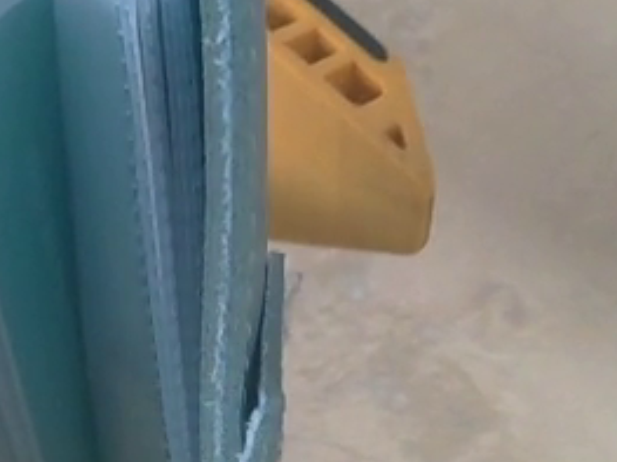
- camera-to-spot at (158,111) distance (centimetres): 7.2
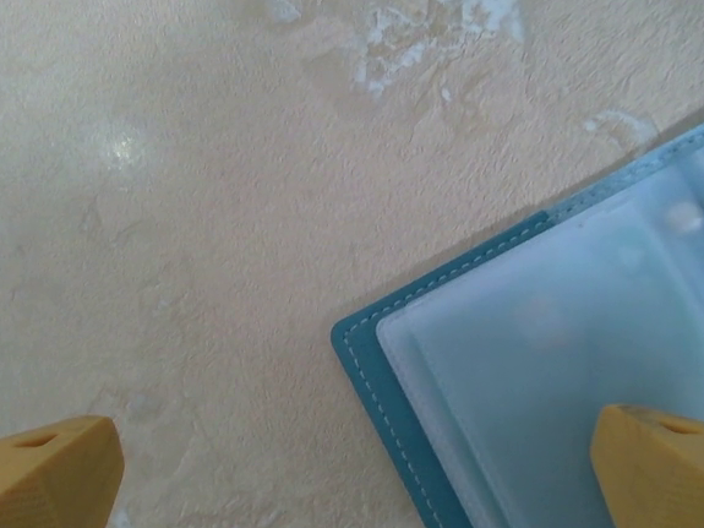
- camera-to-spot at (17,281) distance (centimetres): 14.9
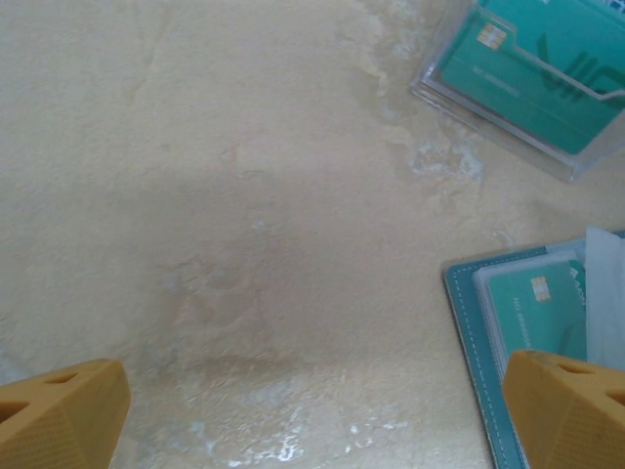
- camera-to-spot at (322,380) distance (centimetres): 16.4
